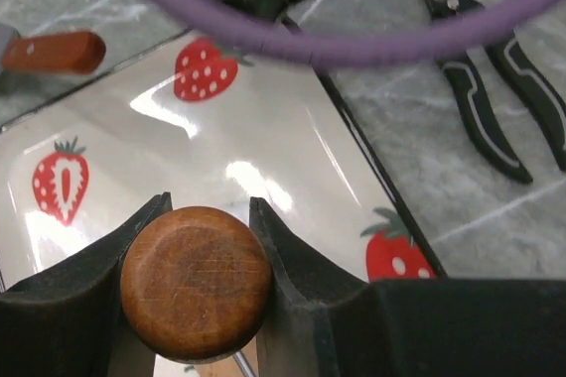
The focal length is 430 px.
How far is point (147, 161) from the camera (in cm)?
31.3
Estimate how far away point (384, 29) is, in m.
0.31
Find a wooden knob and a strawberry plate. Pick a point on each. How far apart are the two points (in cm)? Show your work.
Wooden knob: pixel (195, 273), depth ≈ 8.7 cm
Strawberry plate: pixel (215, 125), depth ≈ 31.0 cm
Gap across the image ≈ 4.4 cm
Depth gap = 31.0 − 8.7 = 22.3 cm
Distance = √(gap across the image² + depth gap²) = √(4.4² + 22.3²) = 22.7 cm
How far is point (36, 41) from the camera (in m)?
0.27
